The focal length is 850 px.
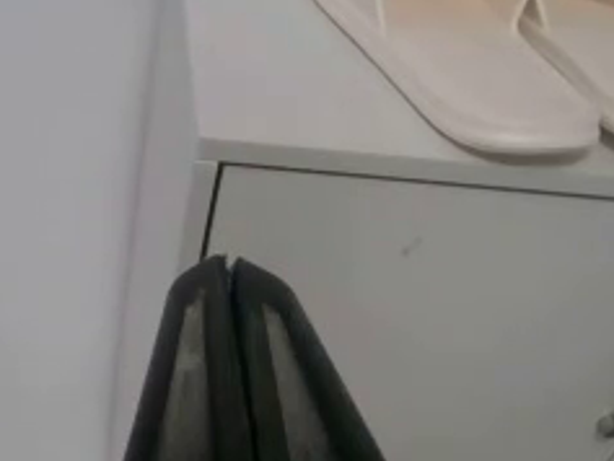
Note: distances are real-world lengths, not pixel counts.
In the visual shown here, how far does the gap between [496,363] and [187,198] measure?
0.166m

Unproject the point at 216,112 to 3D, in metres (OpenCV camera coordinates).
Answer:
(-0.032, -0.040, 0.297)

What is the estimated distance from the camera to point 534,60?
1.134 ft

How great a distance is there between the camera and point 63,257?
0.599m

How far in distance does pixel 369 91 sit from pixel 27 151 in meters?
0.300

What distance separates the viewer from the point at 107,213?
1.915ft

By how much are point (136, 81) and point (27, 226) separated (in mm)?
135

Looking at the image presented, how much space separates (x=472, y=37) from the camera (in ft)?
1.151

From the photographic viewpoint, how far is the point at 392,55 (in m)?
0.332

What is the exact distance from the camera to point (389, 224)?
1.072 feet

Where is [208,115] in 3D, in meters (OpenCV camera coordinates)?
(-0.035, -0.040, 0.296)

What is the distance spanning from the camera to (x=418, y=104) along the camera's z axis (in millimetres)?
320

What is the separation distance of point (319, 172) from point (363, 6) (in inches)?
3.19

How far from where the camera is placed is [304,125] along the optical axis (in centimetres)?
30.5

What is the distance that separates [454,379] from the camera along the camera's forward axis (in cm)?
38.8

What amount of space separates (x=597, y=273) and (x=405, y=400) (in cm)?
9.6

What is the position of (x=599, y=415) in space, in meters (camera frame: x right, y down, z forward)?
(0.137, 0.089, 0.422)

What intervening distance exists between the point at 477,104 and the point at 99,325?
0.411m
